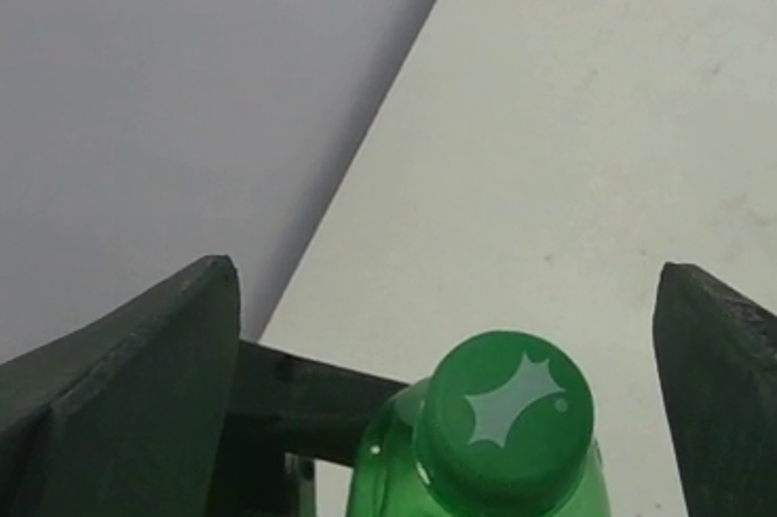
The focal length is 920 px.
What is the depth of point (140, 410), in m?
0.105
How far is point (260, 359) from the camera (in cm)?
22.9
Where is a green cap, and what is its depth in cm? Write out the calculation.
Location: (509, 399)
Endpoints: (425, 403), (585, 451)
Size in the image = sqrt((585 - 425)**2 + (451 - 403)**2) = 167 px
Real size ~ 2.8 cm
Depth = focal length * real size / size in the image = 920 * 2.8 / 167 = 15.4 cm
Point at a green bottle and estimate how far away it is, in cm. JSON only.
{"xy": [478, 515], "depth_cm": 15.6}
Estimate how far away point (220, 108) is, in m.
0.713
